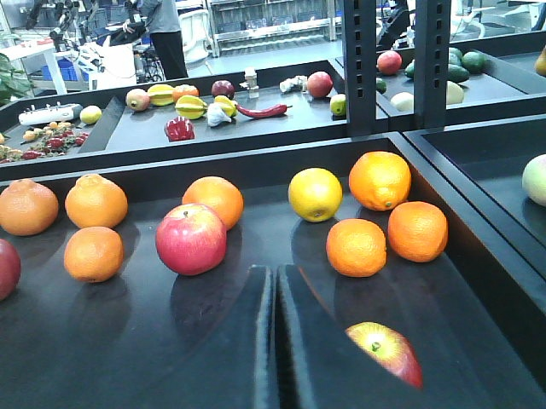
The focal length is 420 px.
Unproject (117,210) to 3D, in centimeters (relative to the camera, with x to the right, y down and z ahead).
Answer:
(-26.4, 3.0, 72.8)

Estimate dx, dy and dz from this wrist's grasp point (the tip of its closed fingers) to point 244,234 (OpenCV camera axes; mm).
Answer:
(-44, 36, 552)

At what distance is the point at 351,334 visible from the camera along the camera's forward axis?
355 mm

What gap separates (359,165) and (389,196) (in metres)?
0.071

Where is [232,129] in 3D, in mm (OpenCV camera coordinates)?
(-109, -178, 1172)

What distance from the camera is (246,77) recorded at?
1414 millimetres

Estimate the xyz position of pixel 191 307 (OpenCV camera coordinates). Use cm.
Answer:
(-10.1, 14.3, 53.2)

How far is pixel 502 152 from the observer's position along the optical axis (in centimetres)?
79.0

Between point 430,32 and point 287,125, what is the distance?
1.546ft

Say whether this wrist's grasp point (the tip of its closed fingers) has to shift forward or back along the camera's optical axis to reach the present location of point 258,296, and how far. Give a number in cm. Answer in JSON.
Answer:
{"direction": "back", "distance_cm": 2.4}

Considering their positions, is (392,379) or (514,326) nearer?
(392,379)

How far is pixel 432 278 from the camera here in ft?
1.699

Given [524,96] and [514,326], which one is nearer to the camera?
[514,326]

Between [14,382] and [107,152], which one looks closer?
[14,382]

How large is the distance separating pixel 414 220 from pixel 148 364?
13.71 inches

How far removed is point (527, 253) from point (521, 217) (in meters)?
0.223

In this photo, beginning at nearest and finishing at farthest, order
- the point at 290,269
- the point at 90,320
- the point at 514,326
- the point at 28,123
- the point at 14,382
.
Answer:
the point at 290,269 < the point at 514,326 < the point at 14,382 < the point at 90,320 < the point at 28,123

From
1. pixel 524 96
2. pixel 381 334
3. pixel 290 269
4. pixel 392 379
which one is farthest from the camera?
pixel 524 96

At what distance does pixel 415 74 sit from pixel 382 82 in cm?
43.4

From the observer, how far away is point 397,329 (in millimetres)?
455

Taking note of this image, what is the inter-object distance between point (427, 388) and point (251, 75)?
1.180 metres

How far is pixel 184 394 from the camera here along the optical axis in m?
0.061

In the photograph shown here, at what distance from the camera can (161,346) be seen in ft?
1.572

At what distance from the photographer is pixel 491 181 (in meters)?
0.719

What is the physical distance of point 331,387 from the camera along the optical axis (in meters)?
0.063

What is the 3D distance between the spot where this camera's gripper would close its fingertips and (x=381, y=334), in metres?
0.265

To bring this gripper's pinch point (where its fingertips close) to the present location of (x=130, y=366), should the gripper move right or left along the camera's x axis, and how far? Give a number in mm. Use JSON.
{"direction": "left", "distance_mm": 151}
